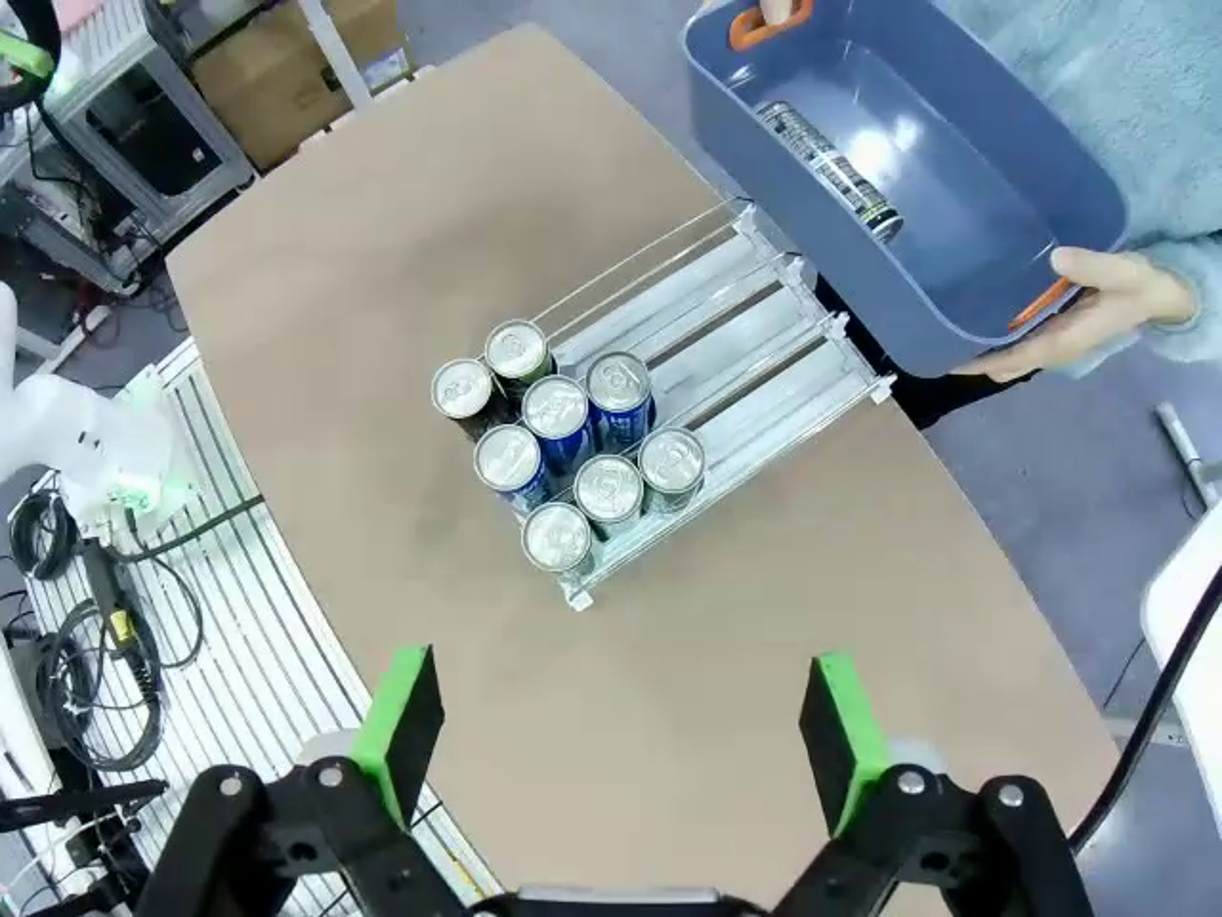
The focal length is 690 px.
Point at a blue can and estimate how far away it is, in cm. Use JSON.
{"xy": [554, 405], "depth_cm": 52.7}
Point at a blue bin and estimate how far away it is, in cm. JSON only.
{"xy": [990, 180], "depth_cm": 42.9}
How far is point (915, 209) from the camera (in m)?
0.444
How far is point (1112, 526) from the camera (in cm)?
150.7
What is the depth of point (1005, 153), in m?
0.408
